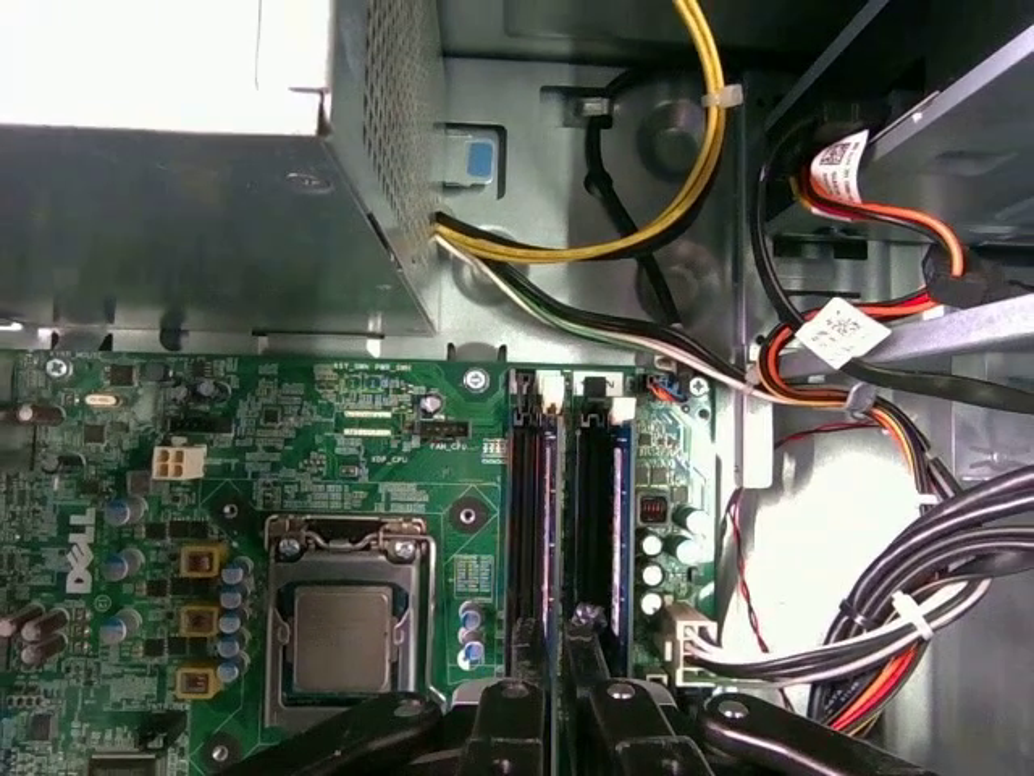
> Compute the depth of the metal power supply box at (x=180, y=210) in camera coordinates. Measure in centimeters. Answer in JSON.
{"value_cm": 9.2}
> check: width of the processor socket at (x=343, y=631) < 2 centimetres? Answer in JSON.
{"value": false}
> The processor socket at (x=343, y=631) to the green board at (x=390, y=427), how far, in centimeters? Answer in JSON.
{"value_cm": 6.4}
